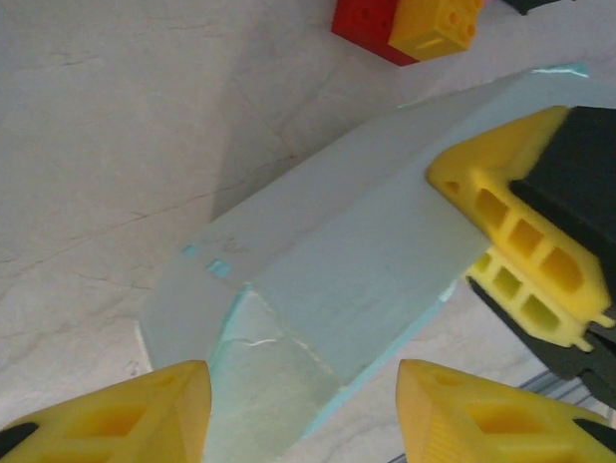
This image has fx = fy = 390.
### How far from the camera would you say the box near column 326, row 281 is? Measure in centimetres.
Roughly 10.9 cm.

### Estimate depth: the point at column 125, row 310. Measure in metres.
Roughly 0.215 m.

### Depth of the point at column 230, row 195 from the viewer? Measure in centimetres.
Roughly 23.4 cm.

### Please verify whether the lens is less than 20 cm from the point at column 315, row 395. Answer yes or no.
Yes.

